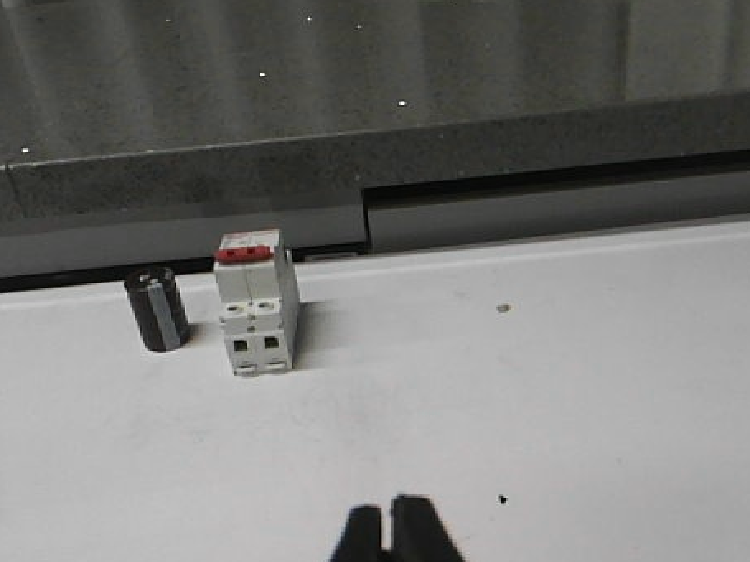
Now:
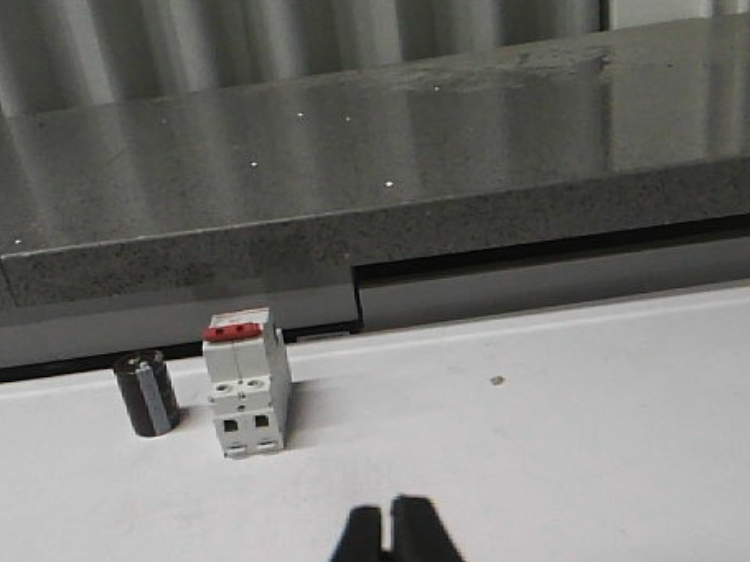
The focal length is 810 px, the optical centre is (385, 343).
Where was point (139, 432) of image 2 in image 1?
[149, 347]
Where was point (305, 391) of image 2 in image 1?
[314, 312]
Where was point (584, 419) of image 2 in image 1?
[587, 351]
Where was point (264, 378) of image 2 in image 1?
[274, 300]
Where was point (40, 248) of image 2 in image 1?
[48, 158]
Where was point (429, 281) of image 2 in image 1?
[439, 204]
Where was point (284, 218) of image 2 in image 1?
[295, 136]
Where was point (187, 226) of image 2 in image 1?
[196, 141]
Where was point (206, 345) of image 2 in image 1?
[217, 266]
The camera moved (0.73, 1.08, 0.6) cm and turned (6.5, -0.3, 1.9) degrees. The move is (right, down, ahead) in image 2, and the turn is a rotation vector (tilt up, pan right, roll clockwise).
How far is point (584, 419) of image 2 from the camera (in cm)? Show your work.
In image 1: (587, 351)
Lens distortion: small
With the camera's turn undone = (587, 351) rotated by (-6.5, 0.3, -1.9) degrees = (595, 437)
Disparity in y = 437 - 419 = 18 px
Pixels from centre = 437 - 343 = 94 px
Depth = (focal length * move down - pixels from centre * move ahead) / disparity = (810 * 1.08 - 94 * 0.6) / 18 = (874.8 - 56.4) / 18 = 818.4 / 18 = 45.5 cm
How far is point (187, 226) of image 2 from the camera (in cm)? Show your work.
In image 1: (196, 141)
Lens distortion: small
With the camera's turn undone = (196, 141) rotated by (-6.5, 0.3, -1.9) degrees = (199, 243)
Disparity in y = 243 - 226 = 17 px
Pixels from centre = 243 - 343 = -100 px
Depth = (focal length * move down - pixels from centre * move ahead) / disparity = (810 * 1.08 - (-100) * 0.6) / 17 = (874.8 - (-60)) / 17 = 934.8 / 17 = 55.0 cm
